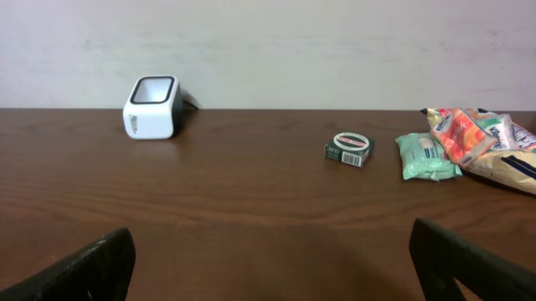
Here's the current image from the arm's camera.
* **the small dark green box @ <348, 149> lateral position vs fingertips:** right: 128 mm
* **fingertips → the pale green packet @ <427, 164>:** 362 mm
* **forward reach from fingertips to the colourful snack bag @ <466, 141>:** 260 mm
